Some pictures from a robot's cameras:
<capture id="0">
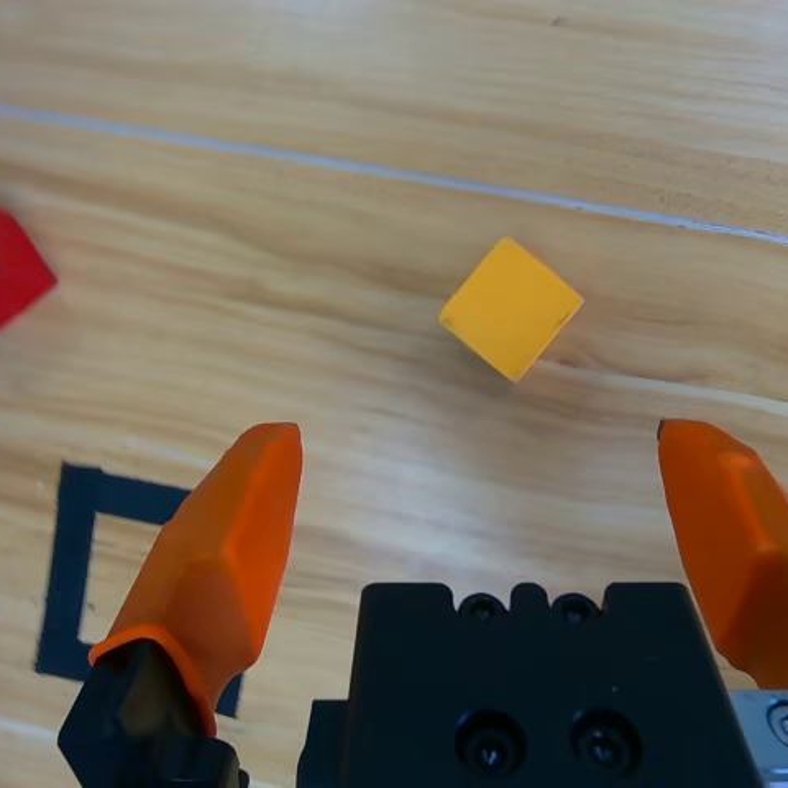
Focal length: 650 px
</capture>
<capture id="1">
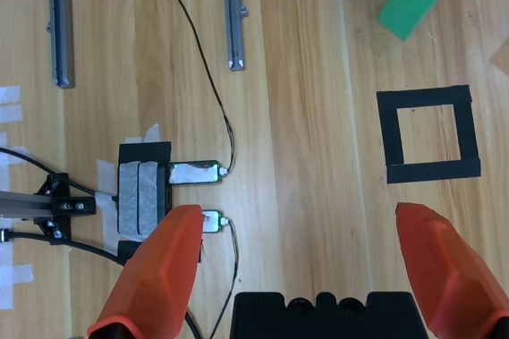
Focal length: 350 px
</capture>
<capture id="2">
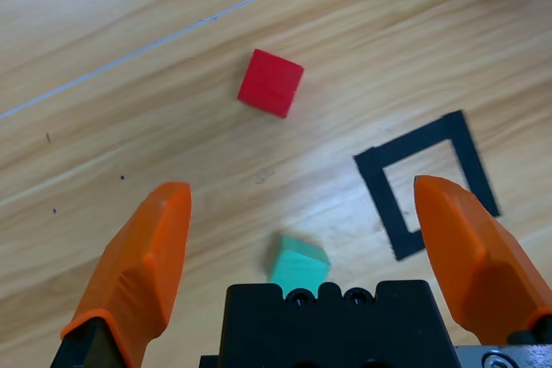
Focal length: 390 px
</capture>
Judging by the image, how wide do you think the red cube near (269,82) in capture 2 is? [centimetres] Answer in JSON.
{"estimate_cm": 4.1}
